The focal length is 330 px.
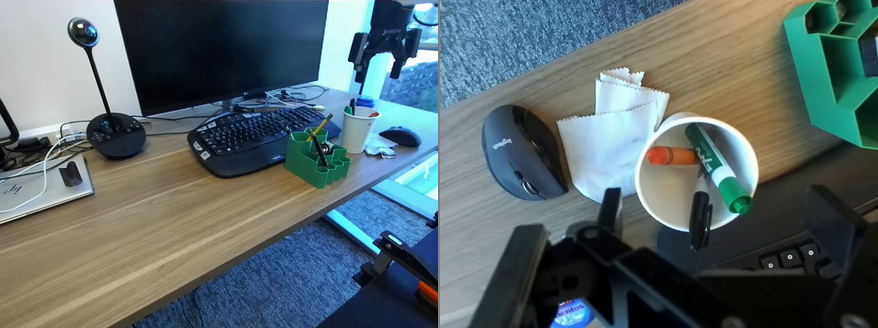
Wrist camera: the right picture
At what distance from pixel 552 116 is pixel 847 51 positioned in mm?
273

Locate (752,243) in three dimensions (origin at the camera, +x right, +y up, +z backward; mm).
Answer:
(96, -83, -348)

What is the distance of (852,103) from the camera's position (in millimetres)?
255

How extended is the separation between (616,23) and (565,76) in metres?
0.761

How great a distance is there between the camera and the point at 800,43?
0.292 metres

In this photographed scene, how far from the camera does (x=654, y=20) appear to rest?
312 millimetres

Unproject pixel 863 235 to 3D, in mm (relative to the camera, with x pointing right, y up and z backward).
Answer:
(72, -25, -119)

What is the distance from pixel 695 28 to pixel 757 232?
21.3 centimetres

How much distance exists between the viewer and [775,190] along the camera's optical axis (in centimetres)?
35.0

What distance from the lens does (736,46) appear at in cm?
31.9

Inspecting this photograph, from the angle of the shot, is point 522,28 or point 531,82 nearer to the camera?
point 531,82

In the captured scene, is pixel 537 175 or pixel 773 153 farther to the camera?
pixel 773 153

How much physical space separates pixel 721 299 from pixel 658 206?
192 millimetres

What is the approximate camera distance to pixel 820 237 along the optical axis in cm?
14.8

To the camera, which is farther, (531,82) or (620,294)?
(531,82)

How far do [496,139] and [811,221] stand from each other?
27.9cm

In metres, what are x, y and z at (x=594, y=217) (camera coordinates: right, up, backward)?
(-0.073, -0.061, -0.378)

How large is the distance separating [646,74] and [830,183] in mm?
215

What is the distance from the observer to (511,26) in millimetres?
1011

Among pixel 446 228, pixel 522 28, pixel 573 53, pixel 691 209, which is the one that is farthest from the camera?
pixel 522 28

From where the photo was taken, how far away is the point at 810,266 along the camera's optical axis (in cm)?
34.1

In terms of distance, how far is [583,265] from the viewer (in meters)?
0.110

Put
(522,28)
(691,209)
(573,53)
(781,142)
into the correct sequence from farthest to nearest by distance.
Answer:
(522,28) → (781,142) → (573,53) → (691,209)
